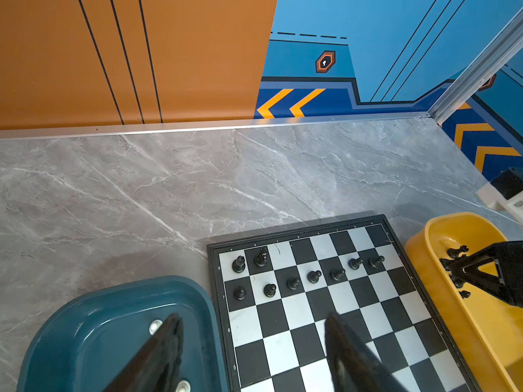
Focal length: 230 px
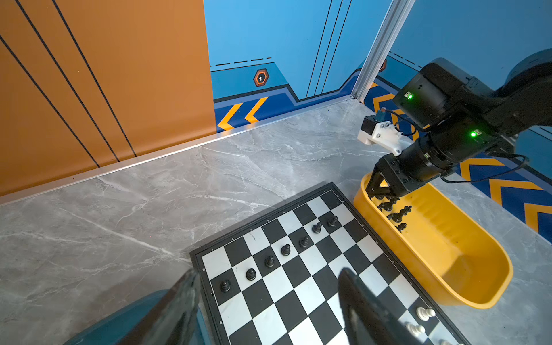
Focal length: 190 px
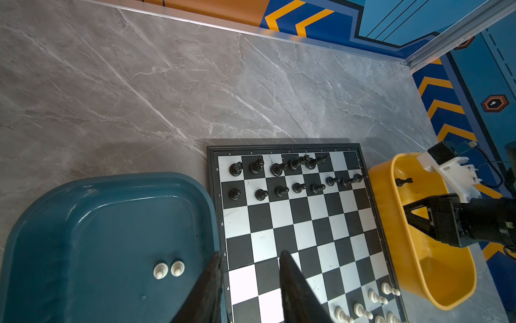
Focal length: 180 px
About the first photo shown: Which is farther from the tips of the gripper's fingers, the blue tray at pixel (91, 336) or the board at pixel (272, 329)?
blue tray

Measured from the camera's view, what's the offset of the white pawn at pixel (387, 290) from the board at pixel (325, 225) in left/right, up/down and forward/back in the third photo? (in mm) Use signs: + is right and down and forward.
(105, 100, 1)

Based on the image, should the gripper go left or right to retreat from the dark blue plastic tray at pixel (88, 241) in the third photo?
right

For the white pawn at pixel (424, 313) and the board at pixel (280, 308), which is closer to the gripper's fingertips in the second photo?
board

